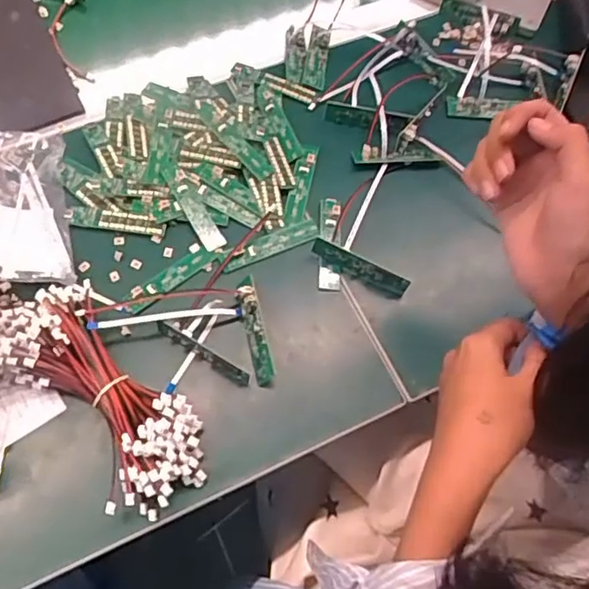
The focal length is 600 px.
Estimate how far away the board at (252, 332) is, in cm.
46.3
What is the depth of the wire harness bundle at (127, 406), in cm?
42.5
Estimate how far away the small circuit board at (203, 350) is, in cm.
45.7
